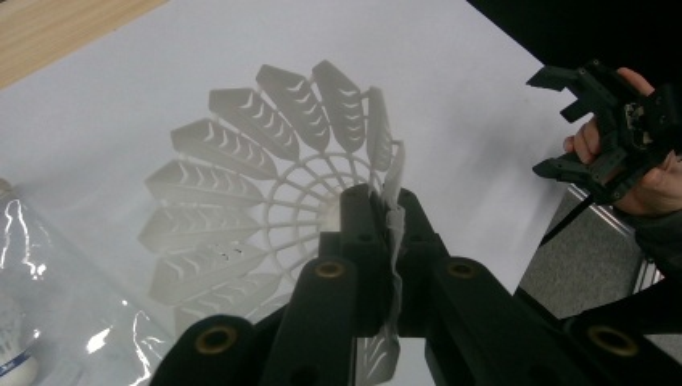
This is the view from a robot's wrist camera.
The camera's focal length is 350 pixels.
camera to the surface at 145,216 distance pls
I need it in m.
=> It's roughly 0.31 m from the lens.
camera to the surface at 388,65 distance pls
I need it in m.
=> It's roughly 0.44 m from the lens.
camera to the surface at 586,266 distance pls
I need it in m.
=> It's roughly 1.27 m from the lens.
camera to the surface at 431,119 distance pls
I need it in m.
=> It's roughly 0.43 m from the lens.
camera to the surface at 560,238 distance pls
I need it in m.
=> It's roughly 1.27 m from the lens.
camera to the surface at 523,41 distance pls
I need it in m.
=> It's roughly 0.61 m from the lens.
